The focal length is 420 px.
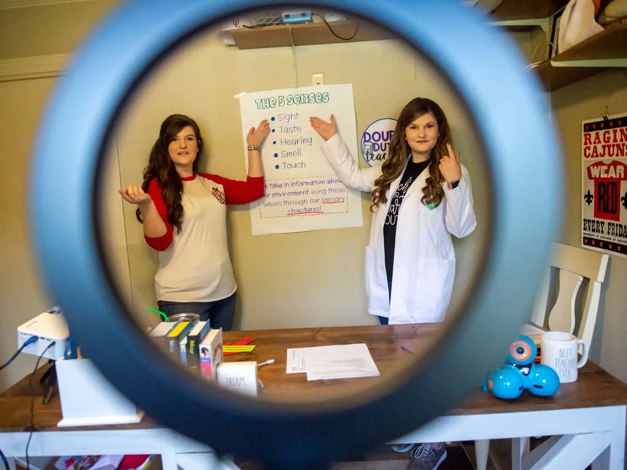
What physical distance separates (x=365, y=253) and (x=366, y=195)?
26 centimetres

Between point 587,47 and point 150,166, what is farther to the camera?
point 150,166

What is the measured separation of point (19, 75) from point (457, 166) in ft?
7.11

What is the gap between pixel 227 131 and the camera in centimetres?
180

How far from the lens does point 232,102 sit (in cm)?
178

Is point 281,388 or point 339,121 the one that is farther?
point 339,121

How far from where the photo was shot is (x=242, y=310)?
1.91m

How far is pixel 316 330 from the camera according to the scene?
3.98ft

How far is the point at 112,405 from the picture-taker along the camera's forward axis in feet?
2.68

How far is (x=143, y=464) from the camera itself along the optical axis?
3.84 ft

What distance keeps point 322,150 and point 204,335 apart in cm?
111

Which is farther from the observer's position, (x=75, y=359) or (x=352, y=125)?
(x=352, y=125)

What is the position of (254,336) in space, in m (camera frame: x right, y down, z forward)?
(-0.17, 0.29, 1.20)

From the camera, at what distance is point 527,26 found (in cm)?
164

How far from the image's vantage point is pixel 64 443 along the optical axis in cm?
84

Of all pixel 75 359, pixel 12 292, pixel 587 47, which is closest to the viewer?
pixel 75 359

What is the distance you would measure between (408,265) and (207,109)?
105cm

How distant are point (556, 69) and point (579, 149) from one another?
34cm

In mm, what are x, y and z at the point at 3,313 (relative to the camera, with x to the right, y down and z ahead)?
(-1510, 382, 2020)

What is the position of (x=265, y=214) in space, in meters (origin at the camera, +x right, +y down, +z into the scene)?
(-0.21, -0.09, 1.86)

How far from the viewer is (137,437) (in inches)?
32.9

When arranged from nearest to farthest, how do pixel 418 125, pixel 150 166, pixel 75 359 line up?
pixel 75 359 < pixel 418 125 < pixel 150 166

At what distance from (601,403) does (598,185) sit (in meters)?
0.83
